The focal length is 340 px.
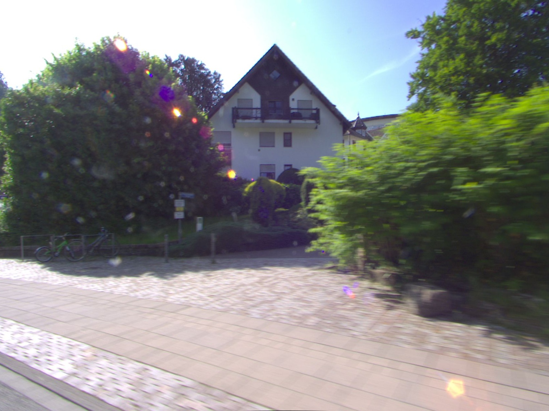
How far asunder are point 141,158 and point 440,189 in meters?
13.4

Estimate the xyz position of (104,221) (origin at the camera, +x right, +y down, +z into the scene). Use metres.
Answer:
(-7.50, 0.70, 15.07)

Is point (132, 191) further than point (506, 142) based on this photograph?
Yes

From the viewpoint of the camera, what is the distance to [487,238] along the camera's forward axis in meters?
5.34

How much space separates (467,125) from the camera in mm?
5972

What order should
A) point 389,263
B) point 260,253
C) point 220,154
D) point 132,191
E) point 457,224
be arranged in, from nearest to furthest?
point 457,224 → point 389,263 → point 260,253 → point 132,191 → point 220,154

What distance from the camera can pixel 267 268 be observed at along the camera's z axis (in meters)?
8.40

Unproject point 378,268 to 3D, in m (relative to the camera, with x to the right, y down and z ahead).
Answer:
(2.16, 1.26, 6.92)

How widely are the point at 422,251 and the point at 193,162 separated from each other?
43.3 feet

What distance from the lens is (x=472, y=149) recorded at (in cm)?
538

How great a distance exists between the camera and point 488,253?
6204 millimetres

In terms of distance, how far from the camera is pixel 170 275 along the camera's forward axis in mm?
8246

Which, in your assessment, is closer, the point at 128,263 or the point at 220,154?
the point at 128,263

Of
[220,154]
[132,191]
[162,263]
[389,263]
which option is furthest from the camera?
[220,154]

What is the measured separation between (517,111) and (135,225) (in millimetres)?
14643

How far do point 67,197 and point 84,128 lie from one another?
286 centimetres

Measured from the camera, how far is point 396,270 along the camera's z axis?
637 cm

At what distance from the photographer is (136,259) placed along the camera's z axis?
11.6m

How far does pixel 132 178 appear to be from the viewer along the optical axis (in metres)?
15.6

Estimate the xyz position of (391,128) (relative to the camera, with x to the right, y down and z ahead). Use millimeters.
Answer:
(2319, -1470, 6631)

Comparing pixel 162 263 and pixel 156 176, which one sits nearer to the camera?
pixel 162 263

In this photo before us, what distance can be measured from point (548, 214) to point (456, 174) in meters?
1.31

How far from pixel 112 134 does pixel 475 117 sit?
50.5 feet
